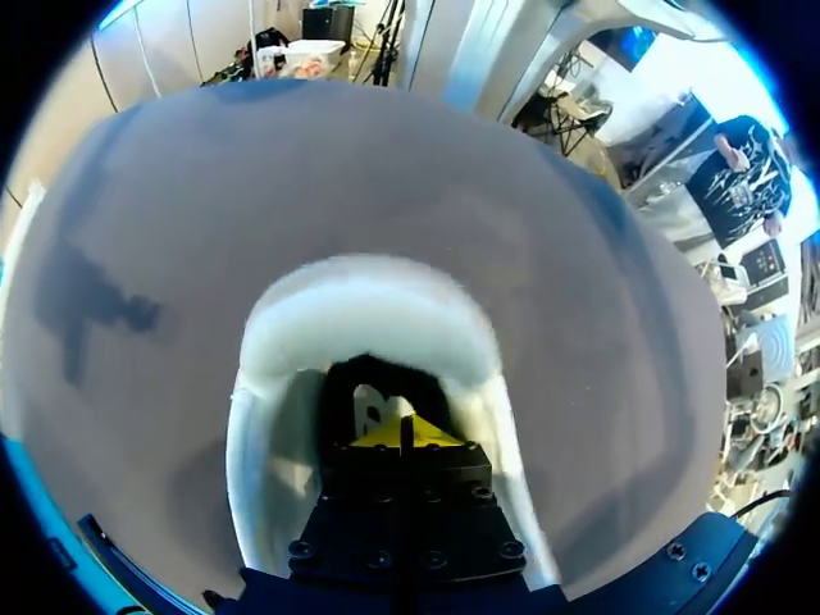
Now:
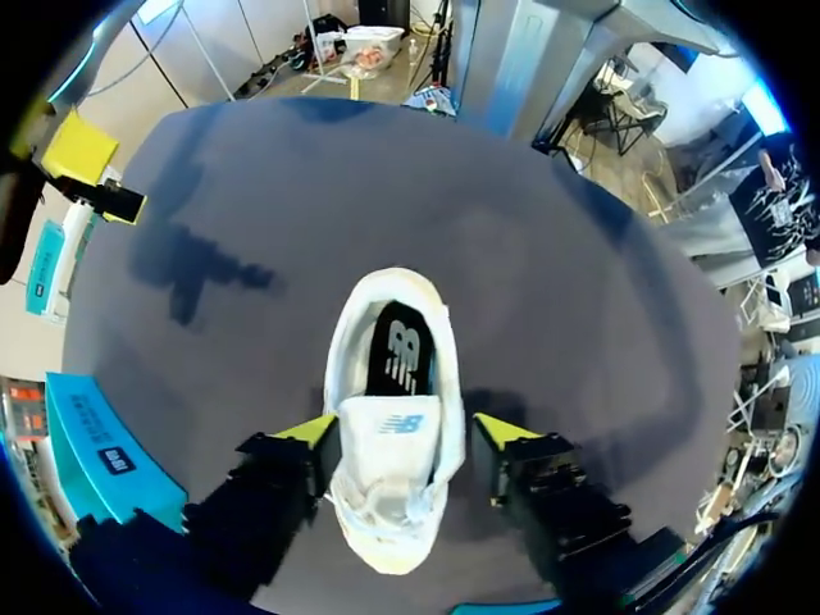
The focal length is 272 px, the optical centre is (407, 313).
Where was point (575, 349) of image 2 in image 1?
[603, 369]
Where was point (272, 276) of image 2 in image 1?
[158, 311]
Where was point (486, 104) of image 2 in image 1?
[437, 96]
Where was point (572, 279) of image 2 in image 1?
[586, 280]
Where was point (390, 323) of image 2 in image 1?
[346, 388]
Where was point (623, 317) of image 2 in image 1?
[639, 319]
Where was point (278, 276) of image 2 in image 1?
[171, 309]
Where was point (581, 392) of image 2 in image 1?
[613, 421]
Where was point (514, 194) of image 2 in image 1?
[500, 173]
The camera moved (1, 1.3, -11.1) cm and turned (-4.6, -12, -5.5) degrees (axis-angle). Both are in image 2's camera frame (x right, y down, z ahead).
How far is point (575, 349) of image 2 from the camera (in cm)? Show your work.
Match in image 1: (603, 369)
Lens distortion: too large to triangulate
Depth ~ 26.3 cm
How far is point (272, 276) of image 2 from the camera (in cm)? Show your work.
Match in image 1: (158, 311)
Lens distortion: too large to triangulate
Depth ~ 27.4 cm
